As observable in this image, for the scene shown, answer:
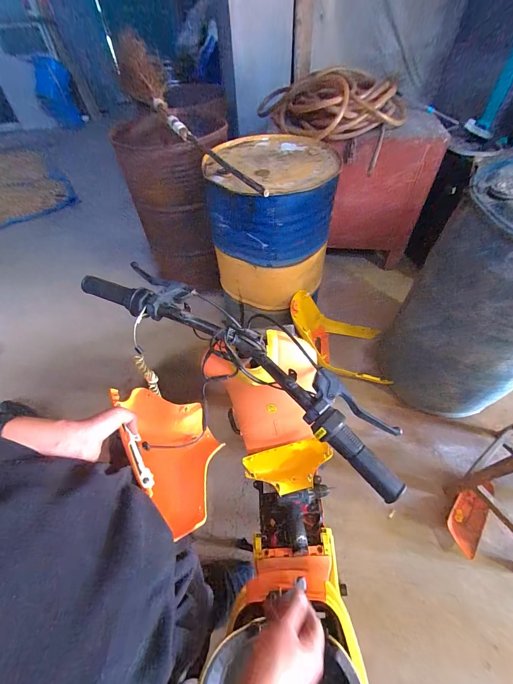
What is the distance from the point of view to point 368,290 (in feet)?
6.401

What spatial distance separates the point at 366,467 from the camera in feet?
1.331

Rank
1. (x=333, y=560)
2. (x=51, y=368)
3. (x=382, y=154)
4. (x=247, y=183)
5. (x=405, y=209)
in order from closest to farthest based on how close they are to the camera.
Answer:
(x=333, y=560), (x=247, y=183), (x=382, y=154), (x=405, y=209), (x=51, y=368)

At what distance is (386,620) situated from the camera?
100.5 centimetres

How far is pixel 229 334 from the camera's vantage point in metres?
0.548

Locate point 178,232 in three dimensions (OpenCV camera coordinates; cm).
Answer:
(-43.0, -60.8, 160.7)

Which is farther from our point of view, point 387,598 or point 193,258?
point 193,258

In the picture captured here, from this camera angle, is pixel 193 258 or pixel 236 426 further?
pixel 193 258

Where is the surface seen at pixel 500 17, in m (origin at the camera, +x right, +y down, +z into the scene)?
(1.187, -1.578, 1.410)

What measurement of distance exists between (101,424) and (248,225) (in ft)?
3.143

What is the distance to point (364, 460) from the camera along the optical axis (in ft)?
1.340

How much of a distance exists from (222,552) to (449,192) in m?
2.107

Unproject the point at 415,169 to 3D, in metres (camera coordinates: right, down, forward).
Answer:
(0.836, -0.908, 1.522)

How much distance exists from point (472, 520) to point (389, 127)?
1.837 meters

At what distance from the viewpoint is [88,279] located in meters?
0.556

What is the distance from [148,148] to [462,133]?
1650 millimetres

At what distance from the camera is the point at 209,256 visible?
1567mm

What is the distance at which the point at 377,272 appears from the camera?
1.996m

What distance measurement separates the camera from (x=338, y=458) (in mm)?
1283

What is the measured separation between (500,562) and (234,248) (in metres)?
1.608

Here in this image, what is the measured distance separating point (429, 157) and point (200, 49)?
1.835 m

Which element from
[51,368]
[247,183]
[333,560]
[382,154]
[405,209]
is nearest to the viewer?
[333,560]

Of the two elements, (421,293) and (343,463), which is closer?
(421,293)
